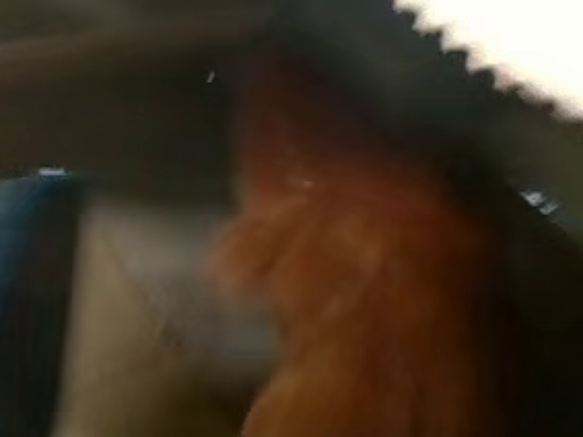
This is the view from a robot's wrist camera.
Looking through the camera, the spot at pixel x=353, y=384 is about 12.0 cm away.
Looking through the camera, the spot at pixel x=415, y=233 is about 13.3 cm away.
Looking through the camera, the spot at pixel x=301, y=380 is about 11.9 cm away.
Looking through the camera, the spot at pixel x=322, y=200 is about 13.8 cm away.
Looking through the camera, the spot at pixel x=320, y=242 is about 13.2 cm away.
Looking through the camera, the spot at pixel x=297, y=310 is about 12.7 cm away.
